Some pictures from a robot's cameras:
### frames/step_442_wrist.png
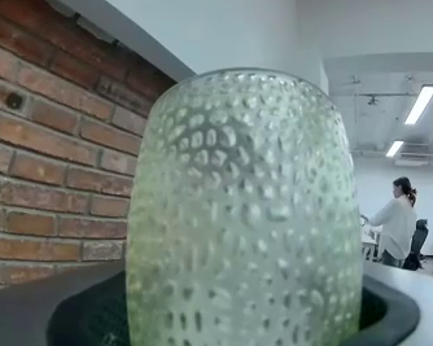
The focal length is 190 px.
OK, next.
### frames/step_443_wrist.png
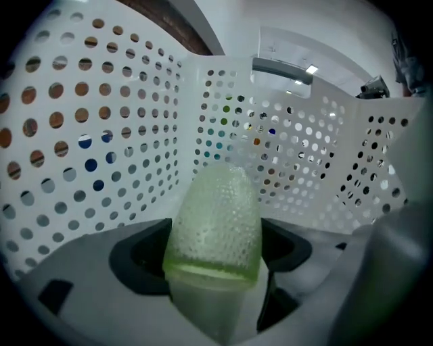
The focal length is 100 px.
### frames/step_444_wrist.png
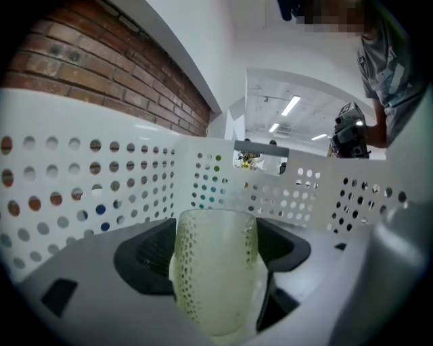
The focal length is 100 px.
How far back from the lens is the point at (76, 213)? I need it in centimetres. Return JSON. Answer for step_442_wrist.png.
{"value_cm": 42.0}

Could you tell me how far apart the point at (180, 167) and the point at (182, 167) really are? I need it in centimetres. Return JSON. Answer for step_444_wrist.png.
{"value_cm": 0.4}

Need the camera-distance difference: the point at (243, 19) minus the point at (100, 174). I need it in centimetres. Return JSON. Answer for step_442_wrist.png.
{"value_cm": 18.7}

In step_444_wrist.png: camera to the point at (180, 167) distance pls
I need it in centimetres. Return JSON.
{"value_cm": 16.1}

